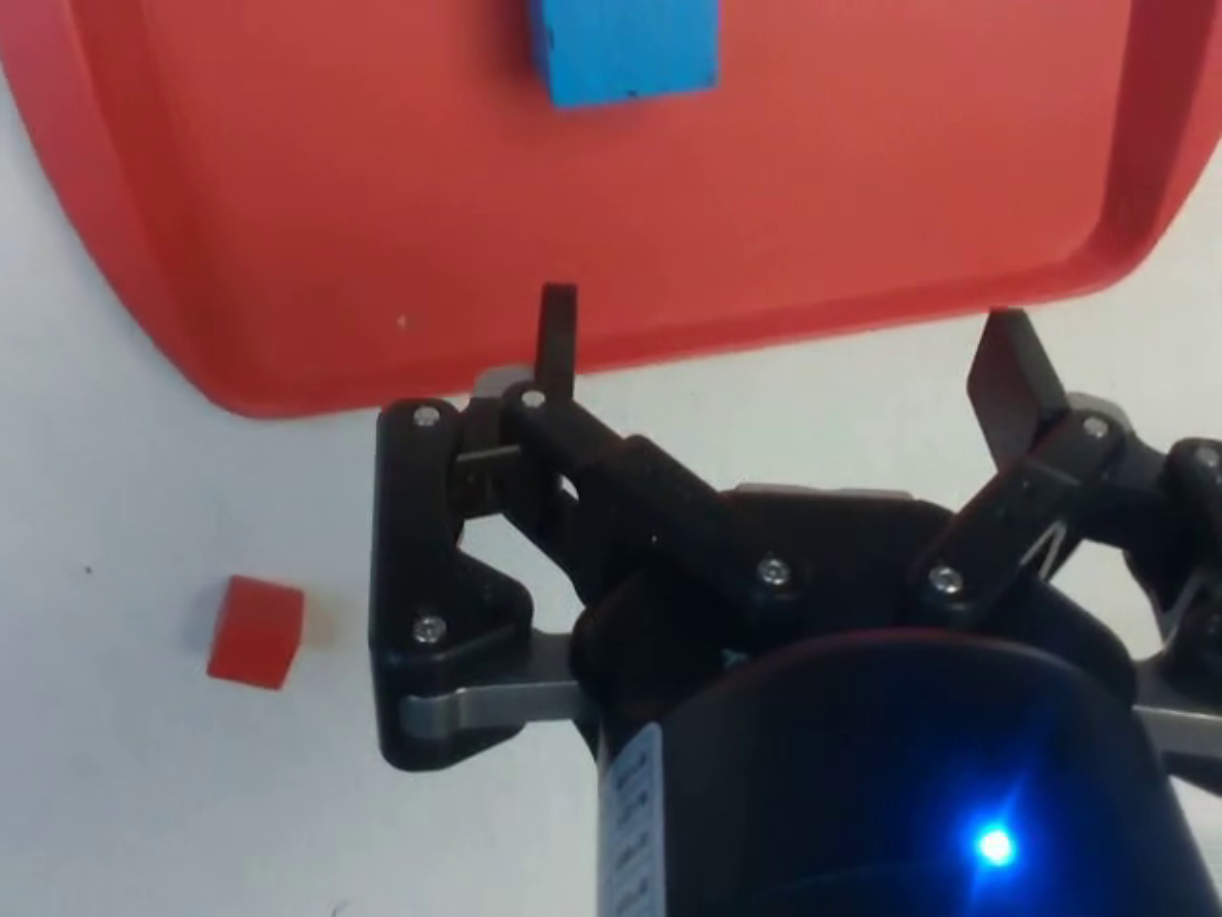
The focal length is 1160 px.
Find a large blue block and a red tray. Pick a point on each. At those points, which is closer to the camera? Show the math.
Large blue block: pixel (604, 52), depth ≈ 32.8 cm
Red tray: pixel (329, 195), depth ≈ 38.4 cm
Depths: 32.8 < 38.4
Closer to the camera: large blue block
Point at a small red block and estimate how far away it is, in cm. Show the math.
Location: (256, 639)
Edges: (247, 682), (269, 583)
Span in pixels = √((269 - 247)² + (682 - 583)²) = 101 px
Physical span ≈ 3.9 cm
Depth = focal length × physical span / span in pixels = 1160 × 3.9 / 101 = 44.8 cm
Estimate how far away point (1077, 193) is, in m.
0.432
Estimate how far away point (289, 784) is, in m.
0.516
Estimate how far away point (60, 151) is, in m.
0.340
